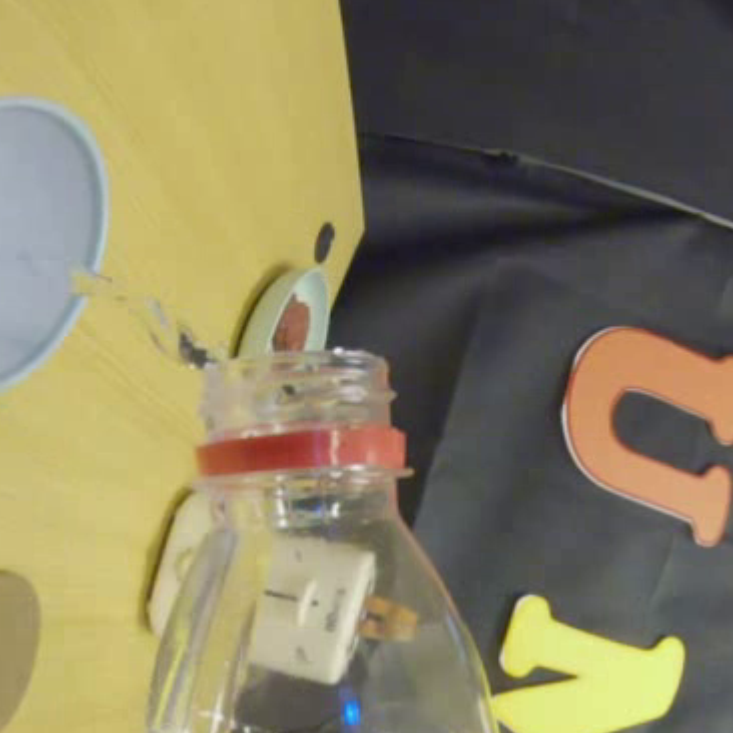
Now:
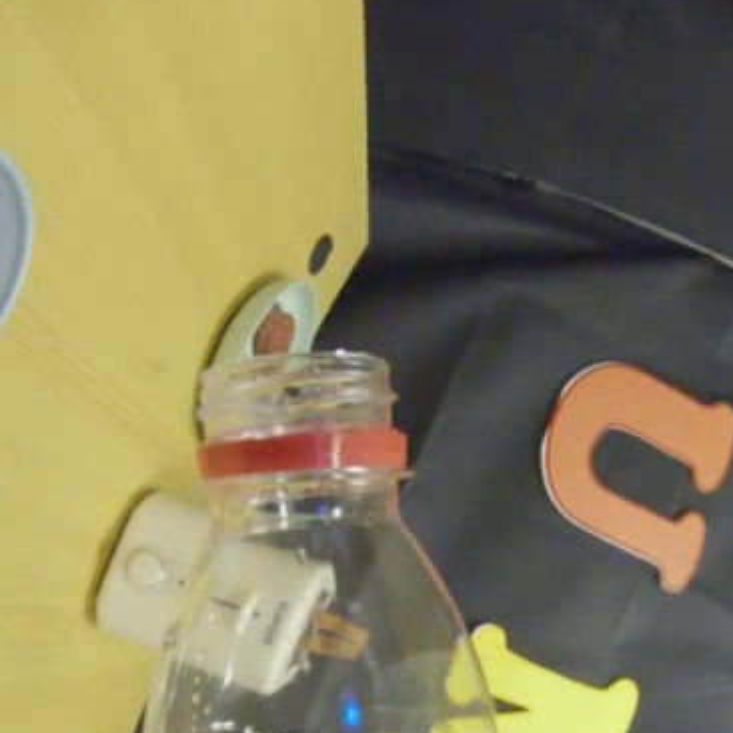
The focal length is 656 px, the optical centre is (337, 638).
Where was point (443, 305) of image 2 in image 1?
[449, 283]
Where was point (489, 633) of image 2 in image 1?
[532, 604]
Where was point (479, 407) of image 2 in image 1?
[495, 381]
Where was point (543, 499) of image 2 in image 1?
[570, 466]
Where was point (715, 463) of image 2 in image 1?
[732, 416]
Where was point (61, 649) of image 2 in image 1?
[119, 660]
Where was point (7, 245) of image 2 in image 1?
[88, 218]
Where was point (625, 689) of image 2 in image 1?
[671, 648]
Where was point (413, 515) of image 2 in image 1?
[428, 502]
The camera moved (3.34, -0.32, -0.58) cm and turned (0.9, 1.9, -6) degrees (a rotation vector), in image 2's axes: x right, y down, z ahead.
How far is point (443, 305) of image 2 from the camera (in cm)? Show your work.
Same point in image 1: (449, 283)
Lens distortion: too large to triangulate
Depth ≈ 74.9 cm
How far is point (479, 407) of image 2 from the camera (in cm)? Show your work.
Same point in image 1: (495, 381)
Lens distortion: too large to triangulate
Depth ≈ 77.5 cm
